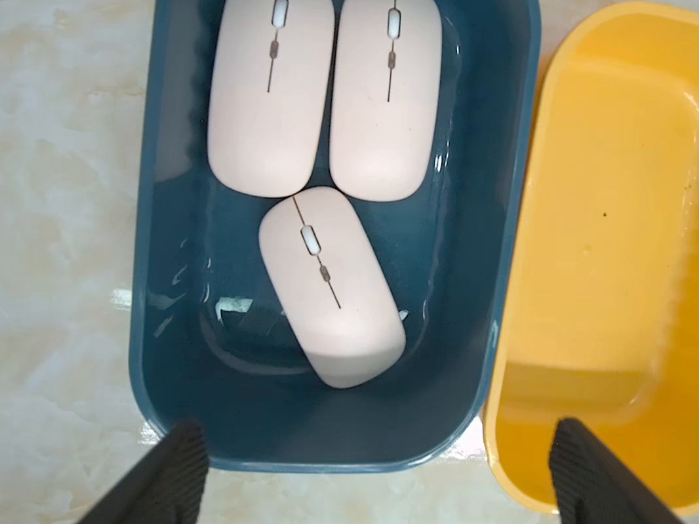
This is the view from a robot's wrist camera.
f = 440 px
[INFO] the glossy dark blue box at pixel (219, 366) side relative to gripper (left/right): left
[INFO] the glossy dark blue box offset from the jaw tips along pointing direction: 0.119 m
